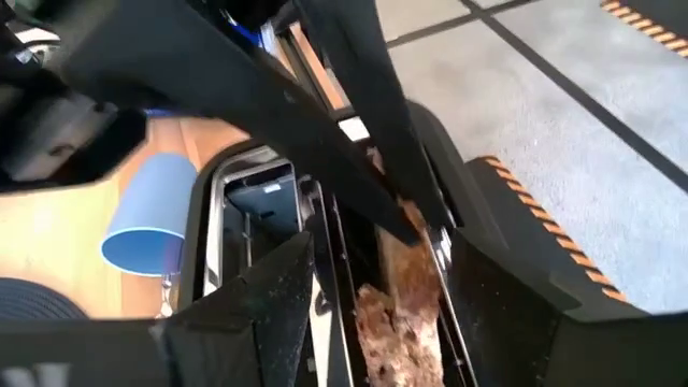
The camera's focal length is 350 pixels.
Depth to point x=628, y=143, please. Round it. 132cm
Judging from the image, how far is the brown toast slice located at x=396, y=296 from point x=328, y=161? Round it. 6cm
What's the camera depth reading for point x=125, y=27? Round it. 6cm
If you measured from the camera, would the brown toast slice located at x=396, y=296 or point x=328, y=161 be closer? point x=328, y=161
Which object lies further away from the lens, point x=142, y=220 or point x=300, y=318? point x=142, y=220
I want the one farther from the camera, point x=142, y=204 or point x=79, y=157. point x=142, y=204
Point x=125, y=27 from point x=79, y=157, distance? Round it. 8cm
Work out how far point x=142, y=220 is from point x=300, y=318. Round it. 24cm
